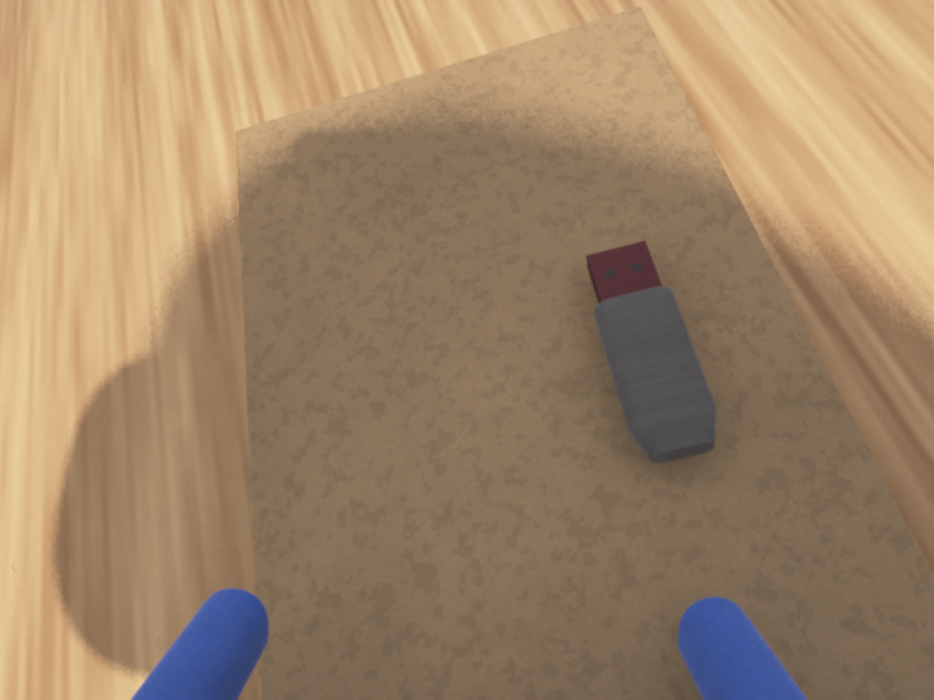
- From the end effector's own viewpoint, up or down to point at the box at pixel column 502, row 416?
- up
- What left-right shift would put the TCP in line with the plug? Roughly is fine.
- right: 32 mm
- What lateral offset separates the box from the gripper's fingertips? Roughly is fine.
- right: 6 mm
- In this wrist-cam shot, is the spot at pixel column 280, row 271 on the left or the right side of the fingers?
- left
